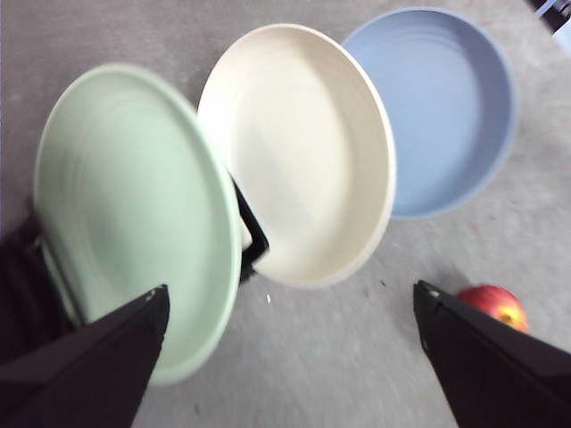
A card covers exactly one half of the image, left or right. Which half must it be if the part of the blue plate at [441, 76] is showing? Left.
If this photo were mirrored left to right, would the apple at [494, 300] end up on the right half? No.
Which side of the apple at [494, 300] do I nudge, left or right, so it ends up farther from the middle of the image? Left.
If the blue plate at [441, 76] swapped spots with whatever lies at the centre of the frame, would the blue plate at [441, 76] head left or right? Left.
Suppose you stand behind the camera facing the same way. Which shoulder, left or right, is the green plate at [136, 204] closer to? Left.
To move the green plate at [136, 204] away from the middle of the image, do I slide it left or right? Left.
